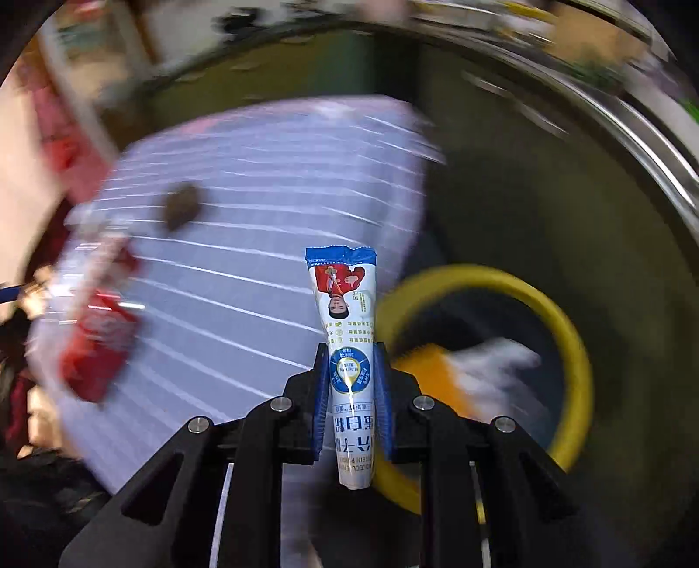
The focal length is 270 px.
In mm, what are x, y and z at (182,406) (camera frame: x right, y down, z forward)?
(-126, 90, 163)

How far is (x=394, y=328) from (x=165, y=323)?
0.204 meters

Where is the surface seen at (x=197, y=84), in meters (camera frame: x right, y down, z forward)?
(-0.863, -1.169, 1.038)

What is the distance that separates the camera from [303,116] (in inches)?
12.71

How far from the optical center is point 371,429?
102 mm

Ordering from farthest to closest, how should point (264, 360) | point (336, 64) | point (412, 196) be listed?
point (336, 64)
point (412, 196)
point (264, 360)

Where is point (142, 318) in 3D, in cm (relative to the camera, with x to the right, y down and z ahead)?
(-20.0, 2.9, 20.6)

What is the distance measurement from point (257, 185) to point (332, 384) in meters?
0.242

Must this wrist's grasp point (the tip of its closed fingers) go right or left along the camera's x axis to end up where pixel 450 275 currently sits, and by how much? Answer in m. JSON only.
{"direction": "right", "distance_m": 0.096}

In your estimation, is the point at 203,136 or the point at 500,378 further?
the point at 203,136

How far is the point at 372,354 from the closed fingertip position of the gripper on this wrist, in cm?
1.9

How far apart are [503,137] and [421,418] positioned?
1.998ft

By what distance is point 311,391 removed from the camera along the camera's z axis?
0.291 ft

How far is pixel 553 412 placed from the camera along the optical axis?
7.80 inches

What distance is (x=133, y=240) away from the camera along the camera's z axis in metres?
0.268

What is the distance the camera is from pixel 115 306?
0.166m

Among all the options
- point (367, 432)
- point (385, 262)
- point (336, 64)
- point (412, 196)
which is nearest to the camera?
point (367, 432)

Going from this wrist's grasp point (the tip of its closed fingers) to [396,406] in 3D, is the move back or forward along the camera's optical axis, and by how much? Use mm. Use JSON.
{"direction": "back", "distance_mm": 50}

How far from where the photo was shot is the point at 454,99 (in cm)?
55.4

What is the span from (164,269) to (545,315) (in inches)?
15.29

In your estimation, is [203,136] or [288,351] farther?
[203,136]

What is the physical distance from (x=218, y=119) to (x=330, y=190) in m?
0.306

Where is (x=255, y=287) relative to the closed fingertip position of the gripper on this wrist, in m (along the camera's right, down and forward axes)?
(-0.074, -0.037, 0.077)

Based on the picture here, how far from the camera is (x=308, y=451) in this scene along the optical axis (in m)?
0.064

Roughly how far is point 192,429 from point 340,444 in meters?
0.061

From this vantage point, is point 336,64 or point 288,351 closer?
point 288,351

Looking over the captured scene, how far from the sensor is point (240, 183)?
279 millimetres
